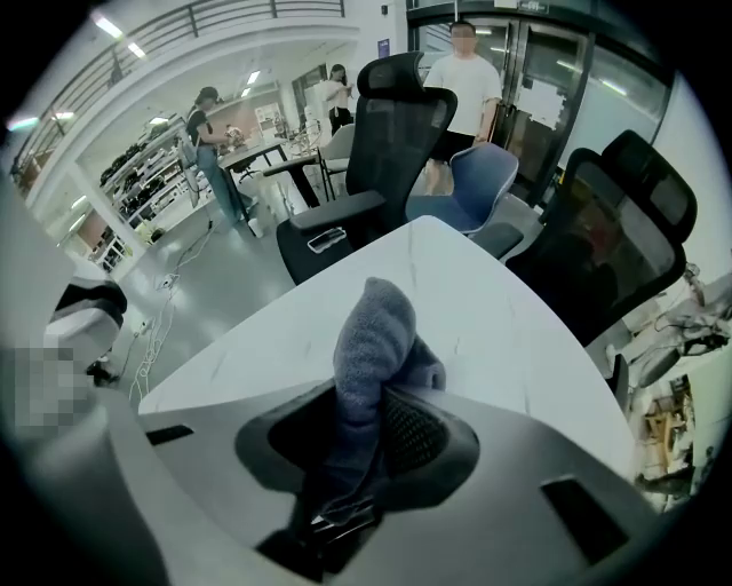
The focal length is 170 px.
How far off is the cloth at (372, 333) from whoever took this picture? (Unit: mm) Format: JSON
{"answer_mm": 92}
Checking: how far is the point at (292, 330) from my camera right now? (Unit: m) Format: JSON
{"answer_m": 0.215}
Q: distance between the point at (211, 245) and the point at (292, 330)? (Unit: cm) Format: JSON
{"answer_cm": 237.5}
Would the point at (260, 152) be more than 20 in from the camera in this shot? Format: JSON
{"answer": true}
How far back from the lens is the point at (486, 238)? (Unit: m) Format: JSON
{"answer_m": 0.359}
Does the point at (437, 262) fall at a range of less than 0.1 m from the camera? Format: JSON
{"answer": false}
